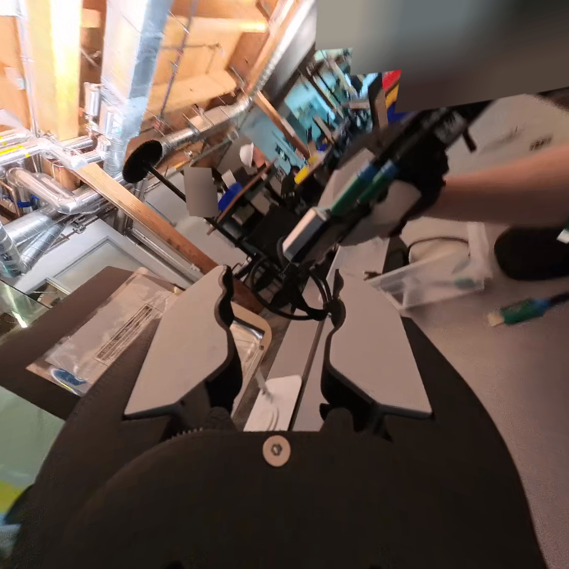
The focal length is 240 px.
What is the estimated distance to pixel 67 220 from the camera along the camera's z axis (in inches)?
122.27

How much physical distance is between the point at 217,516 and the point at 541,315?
1.342ft

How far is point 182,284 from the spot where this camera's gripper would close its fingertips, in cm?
453.5

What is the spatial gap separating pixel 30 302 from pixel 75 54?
274.1cm

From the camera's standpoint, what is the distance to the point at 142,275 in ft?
1.681

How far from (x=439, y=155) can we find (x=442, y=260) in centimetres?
18.1

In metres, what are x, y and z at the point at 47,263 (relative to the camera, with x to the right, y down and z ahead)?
(-3.179, -0.288, 3.200)

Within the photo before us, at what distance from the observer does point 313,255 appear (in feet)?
0.583

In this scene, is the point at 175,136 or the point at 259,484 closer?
the point at 259,484

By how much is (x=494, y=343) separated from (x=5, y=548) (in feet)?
21.522

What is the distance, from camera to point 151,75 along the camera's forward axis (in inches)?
93.16

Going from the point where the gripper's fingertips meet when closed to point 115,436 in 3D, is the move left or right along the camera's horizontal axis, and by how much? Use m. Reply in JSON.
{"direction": "left", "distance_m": 0.039}

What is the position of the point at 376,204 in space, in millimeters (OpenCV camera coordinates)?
(79, -68, 205)

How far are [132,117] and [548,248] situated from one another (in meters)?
3.500

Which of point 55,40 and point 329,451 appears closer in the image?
point 329,451

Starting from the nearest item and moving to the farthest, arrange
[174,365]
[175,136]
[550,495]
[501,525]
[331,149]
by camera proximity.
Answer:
[501,525]
[174,365]
[550,495]
[175,136]
[331,149]

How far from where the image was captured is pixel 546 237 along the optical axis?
34.0 cm

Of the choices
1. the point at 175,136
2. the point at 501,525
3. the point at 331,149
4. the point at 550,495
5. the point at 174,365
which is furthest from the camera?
the point at 331,149

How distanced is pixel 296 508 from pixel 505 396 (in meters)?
0.349

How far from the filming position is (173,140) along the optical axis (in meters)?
4.029

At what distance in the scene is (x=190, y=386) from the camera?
66mm

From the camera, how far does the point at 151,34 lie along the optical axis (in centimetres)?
202.0

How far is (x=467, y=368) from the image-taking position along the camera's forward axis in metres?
0.318

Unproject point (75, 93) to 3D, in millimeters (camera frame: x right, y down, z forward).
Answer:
(-1926, -1754, 2196)

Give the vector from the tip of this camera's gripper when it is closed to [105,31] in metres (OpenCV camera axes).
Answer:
(-1.512, -2.136, 1.878)

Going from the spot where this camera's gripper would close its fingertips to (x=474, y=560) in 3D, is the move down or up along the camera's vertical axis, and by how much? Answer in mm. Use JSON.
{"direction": "down", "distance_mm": 52}
